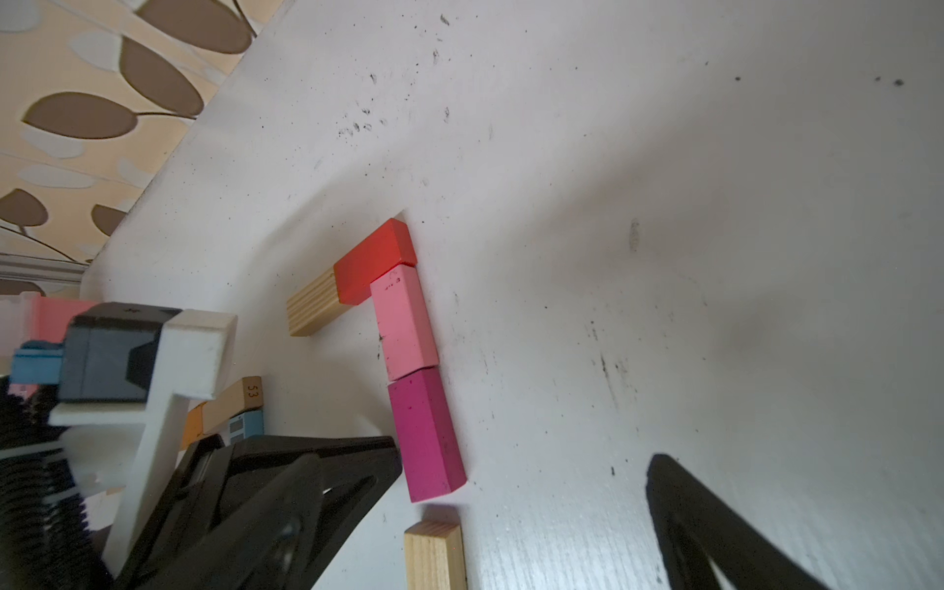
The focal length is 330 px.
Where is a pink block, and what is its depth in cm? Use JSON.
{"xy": [406, 323], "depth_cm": 19.8}
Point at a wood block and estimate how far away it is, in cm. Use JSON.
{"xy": [310, 303], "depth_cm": 24.8}
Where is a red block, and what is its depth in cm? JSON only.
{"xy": [374, 261], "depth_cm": 21.6}
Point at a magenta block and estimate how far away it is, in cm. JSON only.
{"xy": [426, 433], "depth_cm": 18.2}
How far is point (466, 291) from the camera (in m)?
0.202
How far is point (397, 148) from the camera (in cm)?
24.7
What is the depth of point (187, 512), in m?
0.146
